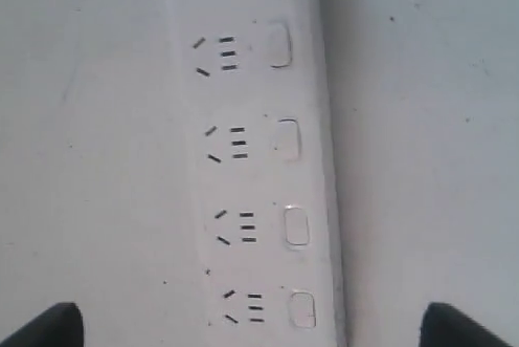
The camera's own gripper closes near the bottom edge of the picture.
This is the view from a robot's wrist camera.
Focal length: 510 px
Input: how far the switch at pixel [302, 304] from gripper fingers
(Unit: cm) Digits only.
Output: 12.8
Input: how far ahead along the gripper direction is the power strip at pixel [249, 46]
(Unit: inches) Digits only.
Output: 5.6
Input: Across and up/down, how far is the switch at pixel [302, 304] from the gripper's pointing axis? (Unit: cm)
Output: right 2.5, down 5.9
